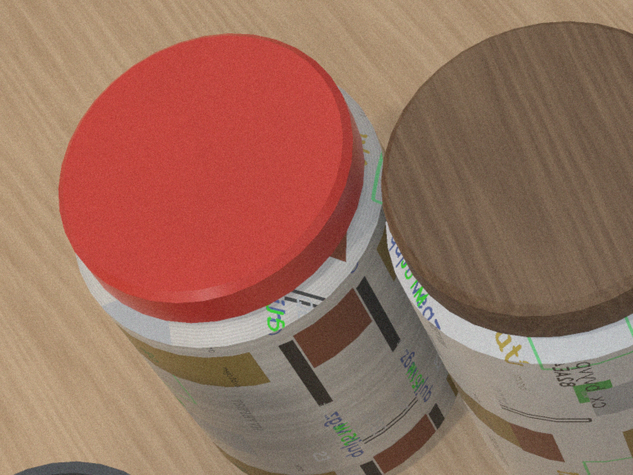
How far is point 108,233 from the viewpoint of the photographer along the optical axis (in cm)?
50.5

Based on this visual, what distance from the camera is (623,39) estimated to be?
1.598 feet

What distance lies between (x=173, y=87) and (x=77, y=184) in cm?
3.5

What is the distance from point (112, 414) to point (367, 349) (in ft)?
0.40

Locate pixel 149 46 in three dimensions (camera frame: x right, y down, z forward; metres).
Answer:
(-0.055, -0.063, 0.686)

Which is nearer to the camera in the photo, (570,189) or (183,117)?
(570,189)

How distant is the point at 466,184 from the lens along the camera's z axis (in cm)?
48.0

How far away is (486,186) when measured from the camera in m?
0.48

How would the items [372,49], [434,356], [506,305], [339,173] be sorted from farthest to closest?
[372,49] > [434,356] > [339,173] > [506,305]

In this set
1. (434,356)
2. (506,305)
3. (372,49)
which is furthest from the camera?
(372,49)

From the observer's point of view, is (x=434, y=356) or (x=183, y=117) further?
(x=434, y=356)

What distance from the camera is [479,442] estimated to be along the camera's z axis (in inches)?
23.06

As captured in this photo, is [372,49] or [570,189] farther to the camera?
[372,49]

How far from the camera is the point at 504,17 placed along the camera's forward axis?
25.68 inches

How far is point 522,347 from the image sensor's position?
0.48 meters

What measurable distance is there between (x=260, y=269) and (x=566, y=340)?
0.07 meters

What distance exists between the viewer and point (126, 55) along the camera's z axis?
687 millimetres

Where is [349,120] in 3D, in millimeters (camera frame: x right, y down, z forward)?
(8, -28, 503)

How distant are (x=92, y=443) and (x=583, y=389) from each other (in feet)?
0.62

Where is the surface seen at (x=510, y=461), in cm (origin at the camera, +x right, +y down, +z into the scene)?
(5.2, 5.9, 55.2)

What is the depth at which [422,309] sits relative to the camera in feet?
1.61

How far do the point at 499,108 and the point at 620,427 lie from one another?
84mm
